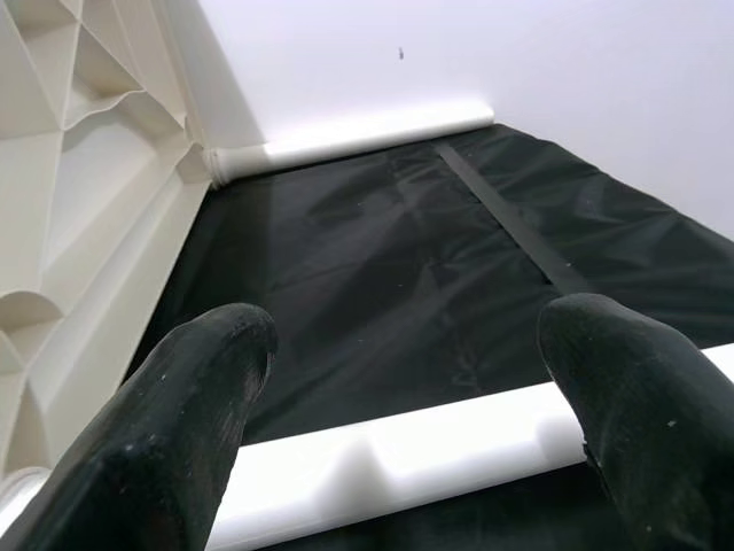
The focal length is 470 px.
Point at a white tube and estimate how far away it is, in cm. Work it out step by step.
Position in the image: (335, 138)
Edge pixels: (209, 166), (486, 105)
Size in the image = sqrt((486 - 209)**2 + (166 - 105)**2) = 284 px
True size ~ 36.6 cm
Depth = focal length * true size / size in the image = 470 * 36.6 / 284 = 60.6 cm
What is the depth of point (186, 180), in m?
0.56
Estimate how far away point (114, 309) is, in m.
0.31
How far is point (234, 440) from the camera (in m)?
0.08
